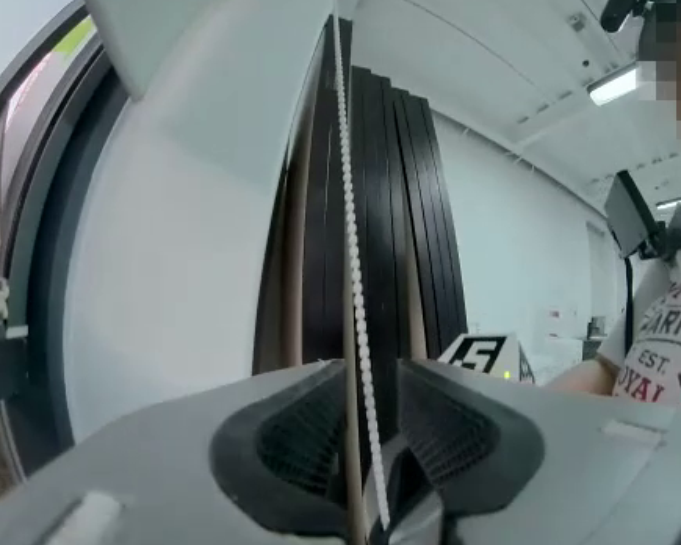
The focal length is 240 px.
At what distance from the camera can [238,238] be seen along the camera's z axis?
27.4 cm

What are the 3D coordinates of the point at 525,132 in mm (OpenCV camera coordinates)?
(1677, -1263, 1549)

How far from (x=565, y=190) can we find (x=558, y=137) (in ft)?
3.414

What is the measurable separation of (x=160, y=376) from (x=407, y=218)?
1.691 feet

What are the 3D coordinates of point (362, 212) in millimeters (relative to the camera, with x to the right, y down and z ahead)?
(43, -121, 461)

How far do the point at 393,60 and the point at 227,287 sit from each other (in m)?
1.947

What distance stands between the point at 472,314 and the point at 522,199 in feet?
4.459

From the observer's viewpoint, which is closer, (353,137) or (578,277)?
(353,137)

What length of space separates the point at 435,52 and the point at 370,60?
1.606 feet

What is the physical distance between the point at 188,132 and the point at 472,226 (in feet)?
6.082

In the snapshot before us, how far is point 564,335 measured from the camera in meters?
1.630

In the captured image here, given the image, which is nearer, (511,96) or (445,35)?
(445,35)

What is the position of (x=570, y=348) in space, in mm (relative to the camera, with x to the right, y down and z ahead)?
(1931, 713, 1457)

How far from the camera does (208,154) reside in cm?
26.6

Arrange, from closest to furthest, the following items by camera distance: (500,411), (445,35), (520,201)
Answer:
1. (500,411)
2. (445,35)
3. (520,201)

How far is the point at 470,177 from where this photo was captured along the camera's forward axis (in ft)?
5.538

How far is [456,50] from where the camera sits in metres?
1.100

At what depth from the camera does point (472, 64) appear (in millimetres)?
1173

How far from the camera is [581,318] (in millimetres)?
1635

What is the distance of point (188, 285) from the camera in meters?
0.256

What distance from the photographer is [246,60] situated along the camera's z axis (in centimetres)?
27.6

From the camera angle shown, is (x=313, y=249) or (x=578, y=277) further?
(x=578, y=277)

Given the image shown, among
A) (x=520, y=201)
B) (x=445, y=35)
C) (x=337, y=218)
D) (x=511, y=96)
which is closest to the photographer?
(x=337, y=218)
